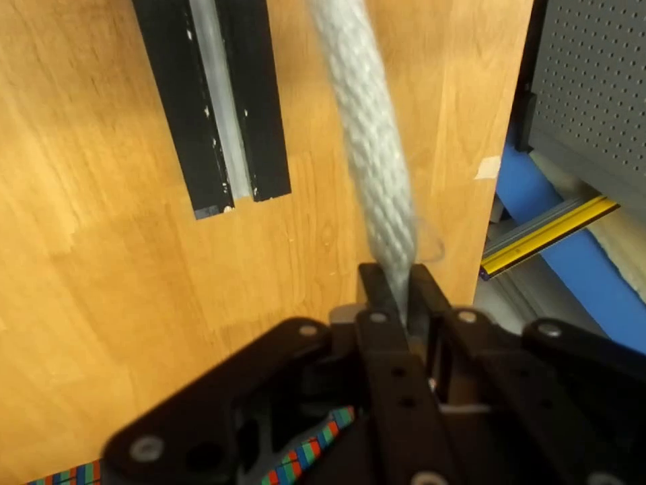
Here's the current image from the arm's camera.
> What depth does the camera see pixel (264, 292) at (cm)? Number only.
46.6
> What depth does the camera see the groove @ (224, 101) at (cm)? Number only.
28.9
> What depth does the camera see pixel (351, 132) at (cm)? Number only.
14.9
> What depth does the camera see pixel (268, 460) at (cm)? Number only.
10.5
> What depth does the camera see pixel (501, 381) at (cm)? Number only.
9.5
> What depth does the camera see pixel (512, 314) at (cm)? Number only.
110.9
